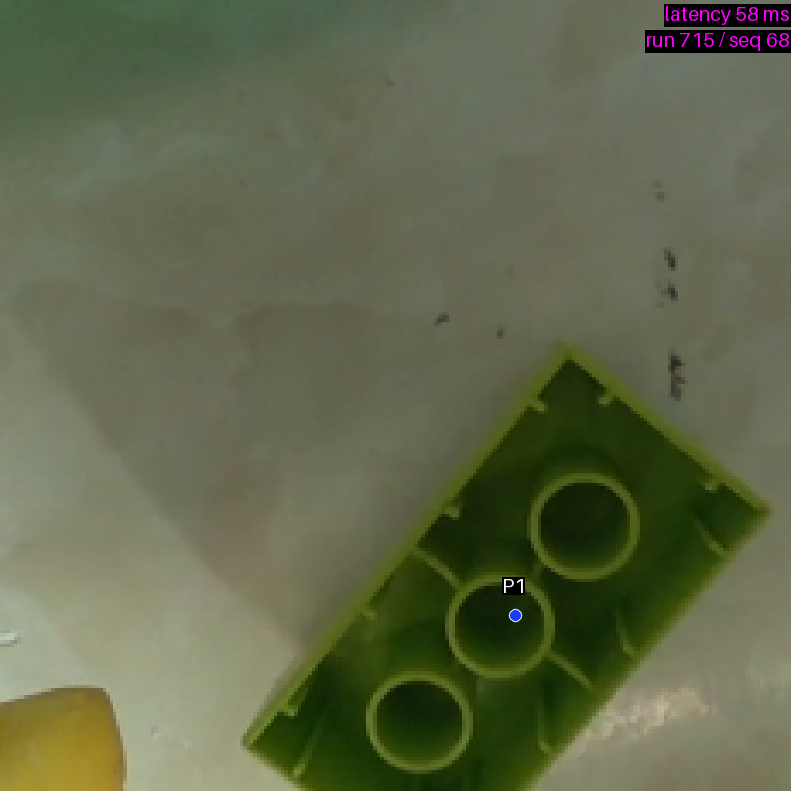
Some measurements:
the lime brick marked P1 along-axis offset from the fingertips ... 22 millimetres
